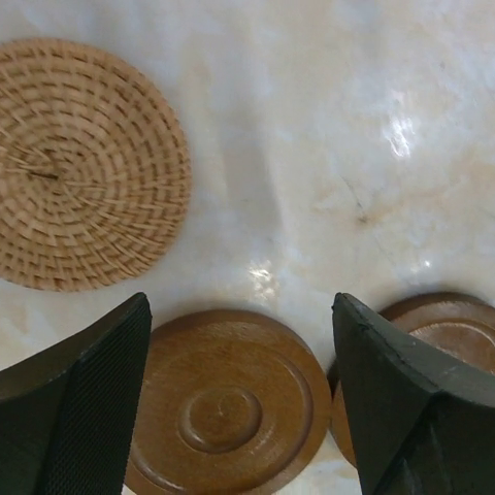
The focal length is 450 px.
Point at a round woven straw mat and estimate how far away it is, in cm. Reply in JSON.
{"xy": [55, 163], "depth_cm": 16.8}
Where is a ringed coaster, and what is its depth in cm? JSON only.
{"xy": [225, 407], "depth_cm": 21.1}
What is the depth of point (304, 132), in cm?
18.4
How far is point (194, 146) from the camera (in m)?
0.179
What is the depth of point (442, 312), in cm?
21.3
